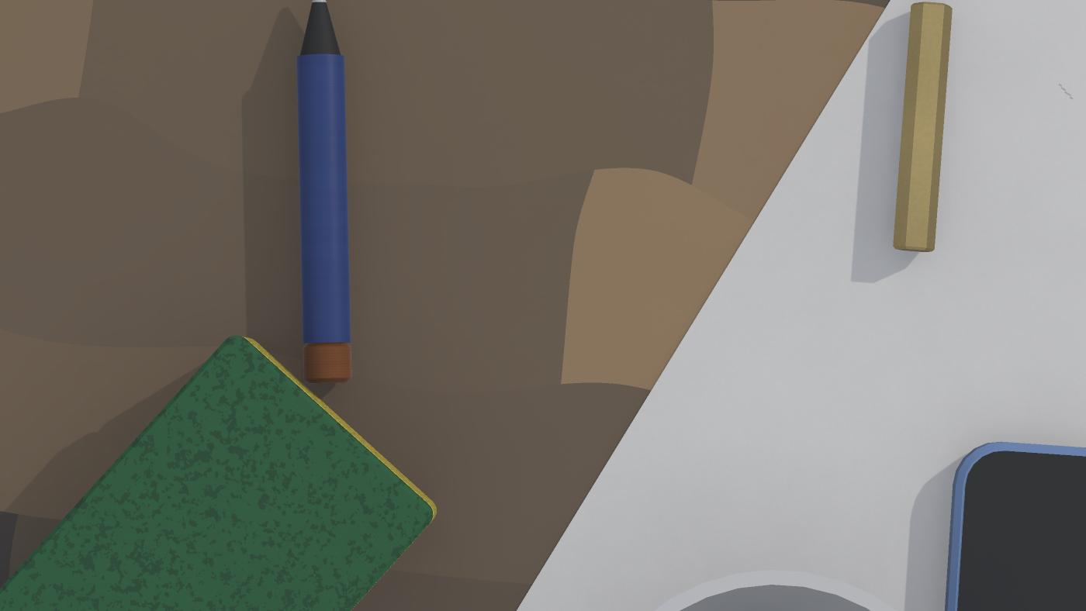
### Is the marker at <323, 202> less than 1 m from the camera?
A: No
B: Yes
B: Yes

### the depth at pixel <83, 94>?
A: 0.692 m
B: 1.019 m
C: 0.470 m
A: 0.692 m

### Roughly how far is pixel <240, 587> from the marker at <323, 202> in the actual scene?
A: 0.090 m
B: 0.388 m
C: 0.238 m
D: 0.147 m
A: 0.090 m

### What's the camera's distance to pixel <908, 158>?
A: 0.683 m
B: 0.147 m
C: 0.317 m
A: 0.683 m

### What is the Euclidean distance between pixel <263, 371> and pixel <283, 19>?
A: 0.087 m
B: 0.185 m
A: 0.087 m

